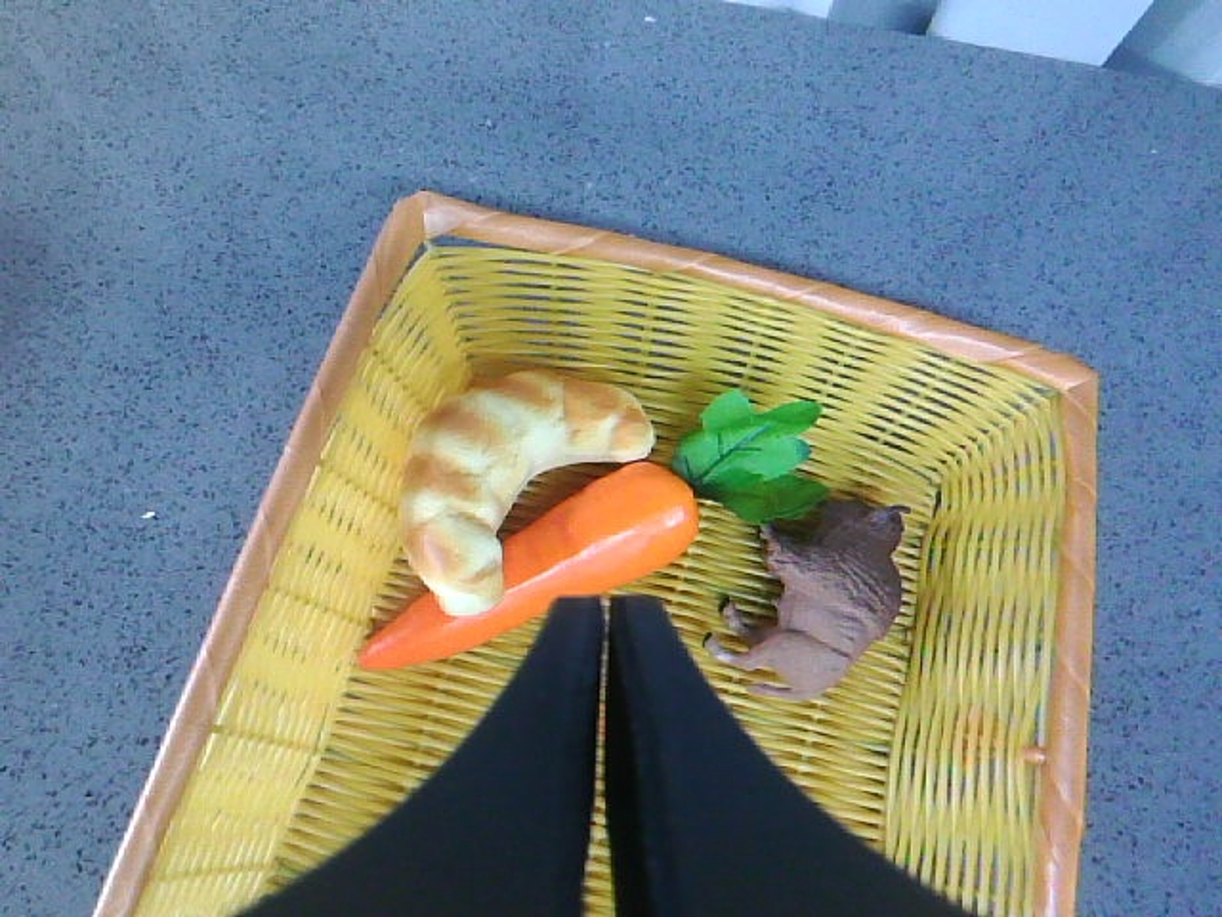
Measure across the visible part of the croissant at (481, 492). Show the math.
Physical span ≈ 9.8 cm
Edge pixels: (409, 564), (592, 383)
Span in the image = √((592 - 409)² + (564 - 383)²) = 257 px
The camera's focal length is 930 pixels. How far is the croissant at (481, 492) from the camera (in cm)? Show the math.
Distance from the camera = focal length × physical span / span in the image = 930 × 9.8 / 257 = 35.5 cm
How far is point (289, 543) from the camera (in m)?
0.311
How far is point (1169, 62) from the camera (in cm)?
48.1
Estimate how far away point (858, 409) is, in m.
0.388
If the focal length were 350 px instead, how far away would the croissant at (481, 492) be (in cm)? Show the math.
Distance from the camera = focal length × physical span / span in the image = 350 × 9.8 / 257 = 13.3 cm
